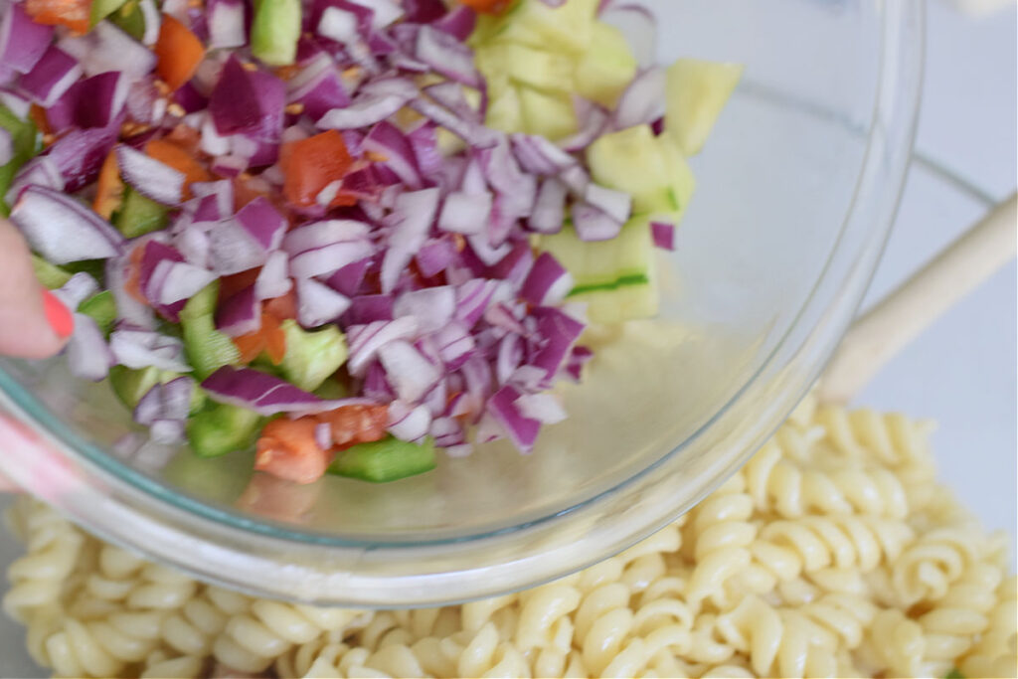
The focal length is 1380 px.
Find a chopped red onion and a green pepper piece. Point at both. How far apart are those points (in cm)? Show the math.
Chopped red onion: at (266, 394), depth ≈ 26.1 cm
Green pepper piece: at (385, 460), depth ≈ 26.9 cm
Gap in the image plane ≈ 2.5 cm
Depth gap = 26.9 − 26.1 = 0.8 cm
Straight-line distance = √(gap in the image plane² + depth gap²) = √(2.5² + 0.8²) = 2.6 cm
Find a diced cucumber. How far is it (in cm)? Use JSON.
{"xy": [609, 271], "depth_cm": 30.2}
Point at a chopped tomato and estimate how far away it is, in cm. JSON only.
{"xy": [177, 52], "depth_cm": 27.7}
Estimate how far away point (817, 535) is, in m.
0.320
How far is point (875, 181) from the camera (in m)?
0.293
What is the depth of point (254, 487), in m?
0.265
